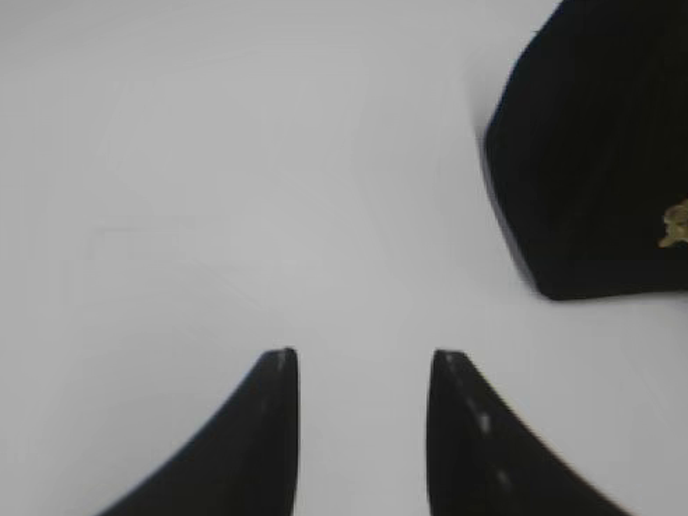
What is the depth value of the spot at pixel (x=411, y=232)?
Roughly 44.6 centimetres

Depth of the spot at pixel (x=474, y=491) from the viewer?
Roughly 8.5 centimetres

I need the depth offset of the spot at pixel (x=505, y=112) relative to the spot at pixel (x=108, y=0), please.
Roughly -14.5 centimetres

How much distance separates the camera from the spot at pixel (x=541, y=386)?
Roughly 38.0 centimetres

